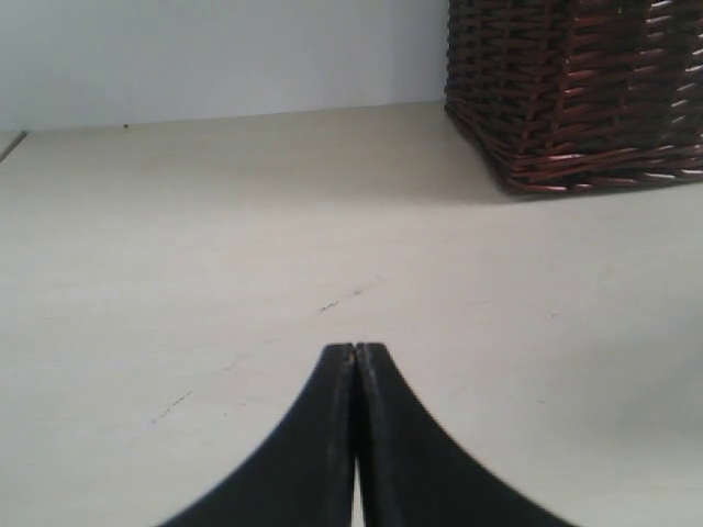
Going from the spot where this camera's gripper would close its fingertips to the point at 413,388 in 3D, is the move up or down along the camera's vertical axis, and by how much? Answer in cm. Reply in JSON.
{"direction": "down", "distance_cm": 5.4}

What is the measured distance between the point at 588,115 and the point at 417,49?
0.870 ft

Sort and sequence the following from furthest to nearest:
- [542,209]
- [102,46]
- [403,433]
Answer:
1. [102,46]
2. [542,209]
3. [403,433]

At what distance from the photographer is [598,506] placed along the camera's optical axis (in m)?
0.252

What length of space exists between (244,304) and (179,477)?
129 mm

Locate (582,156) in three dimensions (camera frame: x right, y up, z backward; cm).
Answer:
(19.4, 6.9, -45.3)

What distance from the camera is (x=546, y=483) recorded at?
26.2 cm

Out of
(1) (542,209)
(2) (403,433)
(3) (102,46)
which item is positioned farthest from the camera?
(3) (102,46)

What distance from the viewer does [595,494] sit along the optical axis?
0.843 feet

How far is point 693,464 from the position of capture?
0.873 feet

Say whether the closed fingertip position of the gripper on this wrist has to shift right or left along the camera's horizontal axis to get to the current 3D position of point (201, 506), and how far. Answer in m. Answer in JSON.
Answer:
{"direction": "left", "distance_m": 0.019}

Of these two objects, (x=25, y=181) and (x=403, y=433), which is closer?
(x=403, y=433)

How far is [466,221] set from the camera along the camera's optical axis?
0.452m

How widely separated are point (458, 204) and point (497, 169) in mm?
56

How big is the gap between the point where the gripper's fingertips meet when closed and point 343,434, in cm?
3.9

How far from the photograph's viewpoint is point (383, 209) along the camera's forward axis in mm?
476

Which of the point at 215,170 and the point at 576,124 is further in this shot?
the point at 215,170

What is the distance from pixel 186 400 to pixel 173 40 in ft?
1.458

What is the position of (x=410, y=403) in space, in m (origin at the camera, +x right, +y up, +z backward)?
(0.010, -0.027, -0.089)

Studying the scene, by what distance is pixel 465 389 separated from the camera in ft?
1.020

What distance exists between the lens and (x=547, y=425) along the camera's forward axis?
28.8cm

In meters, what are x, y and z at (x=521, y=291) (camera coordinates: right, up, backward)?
(0.119, -0.036, -0.377)

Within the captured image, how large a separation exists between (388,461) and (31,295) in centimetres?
40.7

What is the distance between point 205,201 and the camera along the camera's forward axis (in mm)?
503

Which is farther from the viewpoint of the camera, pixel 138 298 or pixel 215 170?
pixel 215 170

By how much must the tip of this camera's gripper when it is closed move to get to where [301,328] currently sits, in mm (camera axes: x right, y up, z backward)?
(-33, -27, -238)

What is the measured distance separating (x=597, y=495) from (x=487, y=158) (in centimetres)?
34.1
